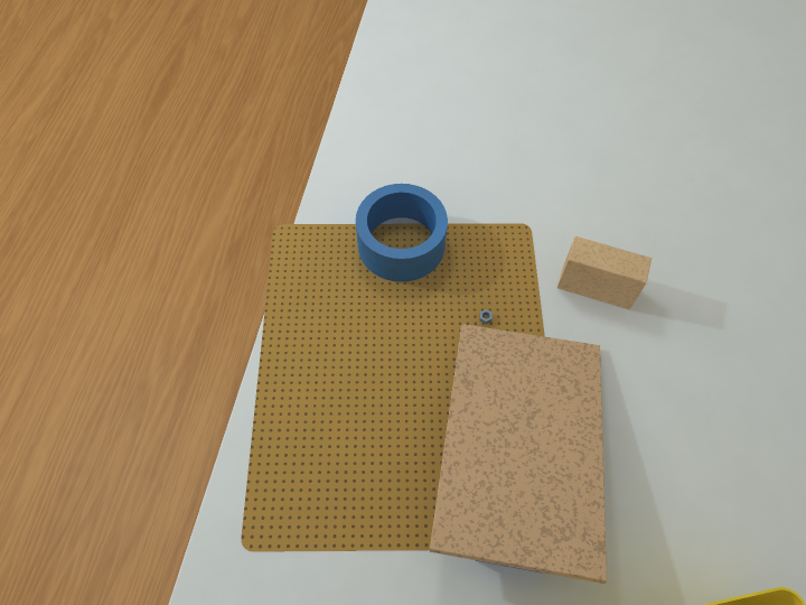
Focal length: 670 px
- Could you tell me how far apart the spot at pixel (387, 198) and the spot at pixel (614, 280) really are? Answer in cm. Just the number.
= 26.2
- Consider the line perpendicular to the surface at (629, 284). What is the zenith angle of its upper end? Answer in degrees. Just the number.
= 89
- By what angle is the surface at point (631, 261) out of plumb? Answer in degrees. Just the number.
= 90
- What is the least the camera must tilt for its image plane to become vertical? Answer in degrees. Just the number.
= 61
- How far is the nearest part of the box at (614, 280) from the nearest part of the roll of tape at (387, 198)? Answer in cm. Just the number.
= 13.3
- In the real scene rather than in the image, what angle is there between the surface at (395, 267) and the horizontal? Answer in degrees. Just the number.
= 90
